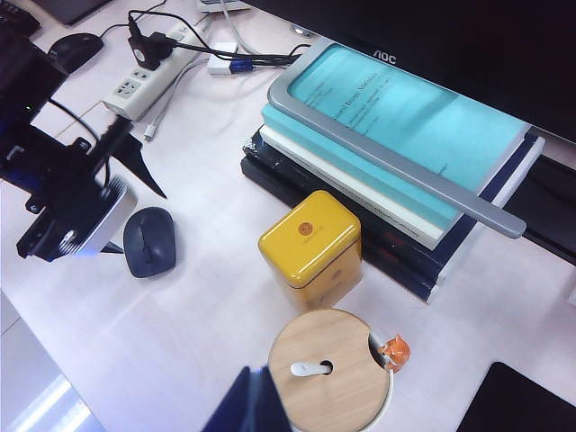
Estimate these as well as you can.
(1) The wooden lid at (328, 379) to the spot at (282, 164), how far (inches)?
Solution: Looks like 10.3 in.
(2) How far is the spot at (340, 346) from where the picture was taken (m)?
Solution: About 0.357 m.
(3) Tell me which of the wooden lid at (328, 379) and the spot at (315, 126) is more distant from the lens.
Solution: The farther one is the spot at (315, 126).
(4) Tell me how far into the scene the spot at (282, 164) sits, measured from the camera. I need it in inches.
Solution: Estimated at 20.0 in.
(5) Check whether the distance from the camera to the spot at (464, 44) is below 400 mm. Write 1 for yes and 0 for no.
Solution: 1
